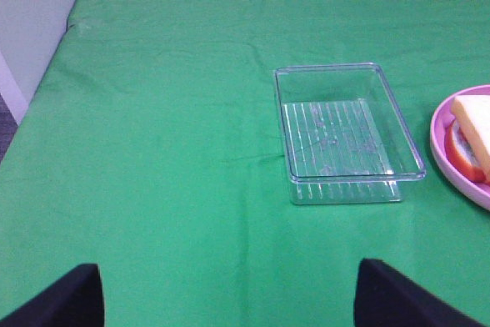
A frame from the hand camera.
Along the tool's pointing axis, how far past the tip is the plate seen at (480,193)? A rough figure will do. Along the gripper's pointing direction, the plate seen at (480,193) lies ahead of the fingertips by 28 centimeters.
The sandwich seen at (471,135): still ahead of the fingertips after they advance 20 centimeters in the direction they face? Yep.
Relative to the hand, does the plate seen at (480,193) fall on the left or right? For alignment with the plate seen at (480,193), the direction of travel is right.
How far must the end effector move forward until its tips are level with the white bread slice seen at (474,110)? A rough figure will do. The forward offset of the white bread slice seen at (474,110) from the gripper's fingertips along the gripper's pointing direction is 35 centimeters.
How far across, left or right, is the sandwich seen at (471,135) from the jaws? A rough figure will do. In the left-right direction, the sandwich seen at (471,135) is displaced from the claw by 27 centimeters to the right.
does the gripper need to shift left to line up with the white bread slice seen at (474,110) Nope.
